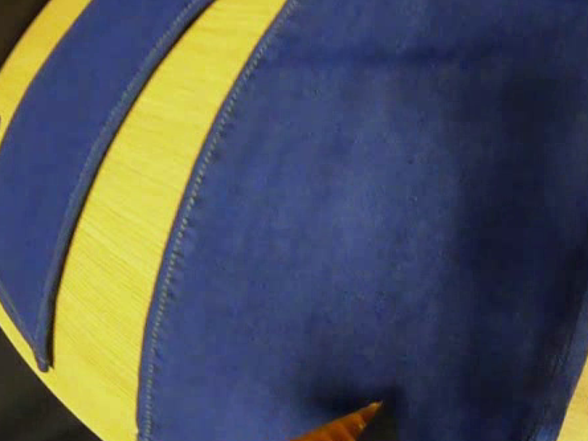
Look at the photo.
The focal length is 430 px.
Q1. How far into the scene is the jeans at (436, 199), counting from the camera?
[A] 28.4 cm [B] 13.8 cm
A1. B

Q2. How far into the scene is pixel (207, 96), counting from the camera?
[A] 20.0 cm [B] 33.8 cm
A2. A

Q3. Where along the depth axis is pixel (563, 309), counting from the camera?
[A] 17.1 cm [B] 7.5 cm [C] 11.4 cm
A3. C

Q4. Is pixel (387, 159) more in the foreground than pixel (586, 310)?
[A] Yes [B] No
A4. B

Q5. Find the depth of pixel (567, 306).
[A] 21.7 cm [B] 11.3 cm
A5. B

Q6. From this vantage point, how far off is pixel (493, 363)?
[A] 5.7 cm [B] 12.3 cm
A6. B

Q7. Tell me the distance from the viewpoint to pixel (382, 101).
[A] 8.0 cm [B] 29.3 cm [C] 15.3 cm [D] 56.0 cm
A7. C

